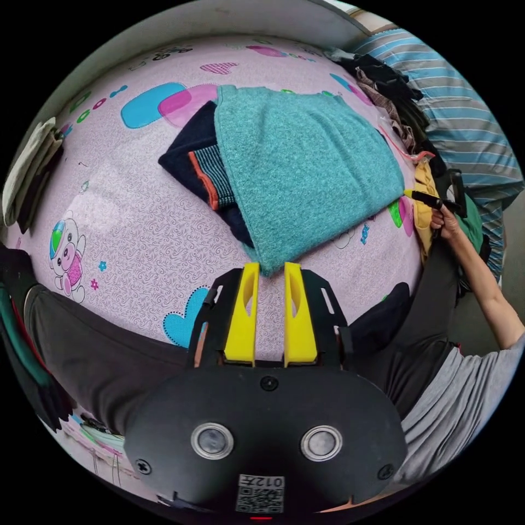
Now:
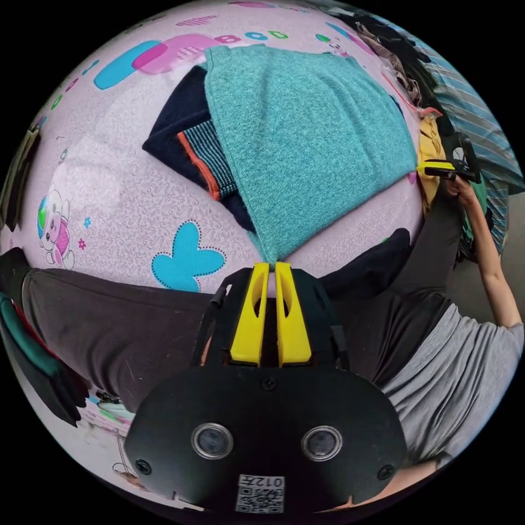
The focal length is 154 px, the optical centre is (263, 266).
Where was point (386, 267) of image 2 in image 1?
[387, 324]
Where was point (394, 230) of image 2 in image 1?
[394, 286]
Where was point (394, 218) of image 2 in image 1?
[393, 274]
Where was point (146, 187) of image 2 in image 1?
[165, 249]
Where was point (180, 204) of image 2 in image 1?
[196, 271]
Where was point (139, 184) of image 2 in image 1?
[158, 244]
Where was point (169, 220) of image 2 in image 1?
[184, 284]
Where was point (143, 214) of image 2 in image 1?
[160, 274]
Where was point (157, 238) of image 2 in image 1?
[171, 298]
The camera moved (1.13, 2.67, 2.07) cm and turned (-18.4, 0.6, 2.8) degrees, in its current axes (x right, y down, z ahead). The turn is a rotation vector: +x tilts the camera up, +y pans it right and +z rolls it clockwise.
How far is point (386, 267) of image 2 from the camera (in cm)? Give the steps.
Same point in image 1: (387, 324)
Lens distortion: too large to triangulate
Depth by eye ≈ 30.4 cm
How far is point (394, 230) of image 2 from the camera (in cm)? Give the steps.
Same point in image 1: (394, 286)
Lens distortion: too large to triangulate
Depth by eye ≈ 33.3 cm
